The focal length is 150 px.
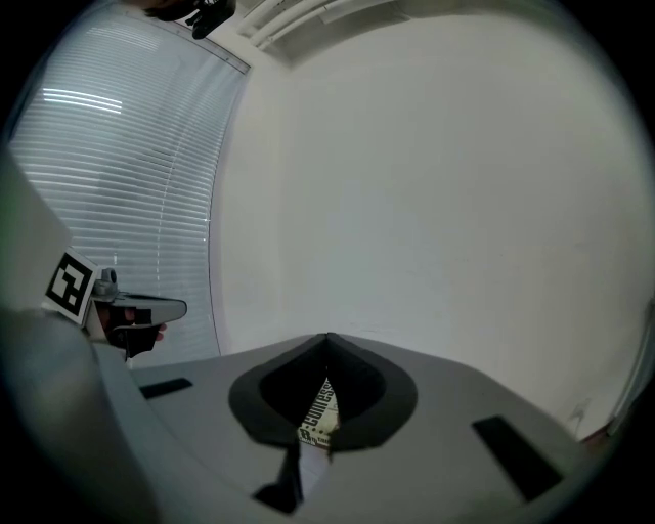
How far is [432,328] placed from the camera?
1.183 feet

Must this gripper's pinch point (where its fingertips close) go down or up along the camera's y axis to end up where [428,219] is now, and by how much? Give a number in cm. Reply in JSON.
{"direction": "up", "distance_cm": 16.4}

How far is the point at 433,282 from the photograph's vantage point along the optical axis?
366 mm

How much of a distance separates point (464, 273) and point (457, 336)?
171mm

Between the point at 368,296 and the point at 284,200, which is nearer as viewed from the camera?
the point at 368,296

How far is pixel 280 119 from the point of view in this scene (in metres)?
0.708

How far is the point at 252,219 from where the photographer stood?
1.822 ft

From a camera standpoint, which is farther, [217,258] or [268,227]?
[268,227]

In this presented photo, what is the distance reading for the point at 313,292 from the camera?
22.55 inches

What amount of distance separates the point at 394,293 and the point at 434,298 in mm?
112

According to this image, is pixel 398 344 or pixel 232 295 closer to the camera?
pixel 398 344

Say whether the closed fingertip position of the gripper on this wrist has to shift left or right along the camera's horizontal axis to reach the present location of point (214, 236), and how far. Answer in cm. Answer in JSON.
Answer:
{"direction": "left", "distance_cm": 36.3}

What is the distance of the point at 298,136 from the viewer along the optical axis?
0.627 meters

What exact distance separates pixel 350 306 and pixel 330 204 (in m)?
0.363

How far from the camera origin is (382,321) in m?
0.438

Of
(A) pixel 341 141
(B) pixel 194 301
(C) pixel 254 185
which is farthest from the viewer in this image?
(C) pixel 254 185

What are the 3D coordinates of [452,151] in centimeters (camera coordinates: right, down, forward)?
(36.0, -31.4, 31.9)

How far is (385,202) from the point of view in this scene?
1.423 ft

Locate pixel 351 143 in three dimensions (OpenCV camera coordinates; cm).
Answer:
(8.5, -42.8, 48.5)

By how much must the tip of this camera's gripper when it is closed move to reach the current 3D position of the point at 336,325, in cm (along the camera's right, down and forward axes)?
(3.5, 18.0, 41.6)

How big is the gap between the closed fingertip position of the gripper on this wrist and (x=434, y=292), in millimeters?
390

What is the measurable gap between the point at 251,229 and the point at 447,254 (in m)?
0.649

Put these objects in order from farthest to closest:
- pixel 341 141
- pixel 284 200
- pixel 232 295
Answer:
1. pixel 284 200
2. pixel 341 141
3. pixel 232 295

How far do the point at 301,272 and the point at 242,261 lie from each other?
8.91 inches

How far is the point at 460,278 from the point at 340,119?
720 mm

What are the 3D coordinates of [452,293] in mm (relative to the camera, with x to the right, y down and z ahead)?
(327, 87, 337)

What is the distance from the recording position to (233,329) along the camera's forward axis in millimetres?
446
